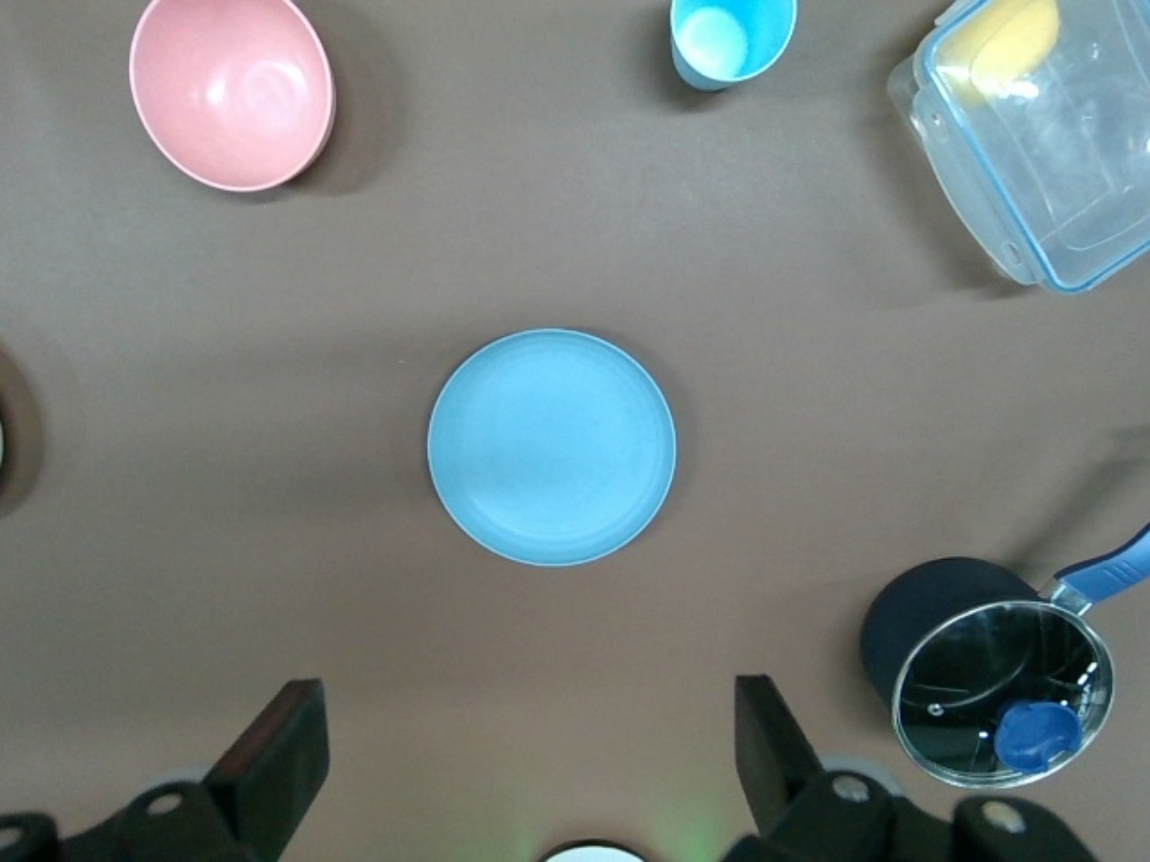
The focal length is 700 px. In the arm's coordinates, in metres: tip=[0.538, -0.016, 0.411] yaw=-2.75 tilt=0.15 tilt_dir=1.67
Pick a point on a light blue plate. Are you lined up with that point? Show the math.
Light blue plate: pixel (552, 430)
Spot straight below the gripper: (582, 375)
Gap right in the image ≈ -0.026 m
Gap up in the image ≈ -0.047 m
Image right, in the arm's axes = (cos(yaw), sin(yaw)) = (cos(-2.75), sin(-2.75)) = (-0.924, -0.382)
Image up, in the arm's axes = (-sin(yaw), cos(yaw)) = (0.382, -0.924)
Move = gap right × image right + gap up × image up = -0.026 × (-0.924, -0.382) + (-0.047) × (0.382, -0.924) = (0.006, 0.053) m
Goal = tip + move = (0.538, -0.016) + (0.006, 0.053) = (0.544, 0.037) m
Distance to move = √(0.006² + 0.053²) = 0.053 m
Lined up (within 0.02 m)? 0.053 ≥ 0.02, so no
